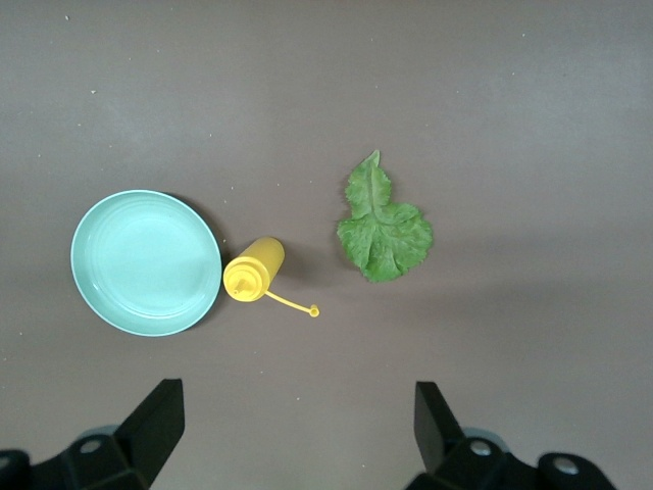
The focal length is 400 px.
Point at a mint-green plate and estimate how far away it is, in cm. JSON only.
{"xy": [146, 262], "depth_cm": 53.7}
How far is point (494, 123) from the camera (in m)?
0.51
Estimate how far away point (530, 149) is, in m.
0.51
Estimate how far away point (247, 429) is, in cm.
59.3
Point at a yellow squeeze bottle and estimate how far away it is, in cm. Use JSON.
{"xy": [250, 273], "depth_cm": 39.1}
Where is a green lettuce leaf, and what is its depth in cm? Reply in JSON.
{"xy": [386, 237], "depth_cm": 52.6}
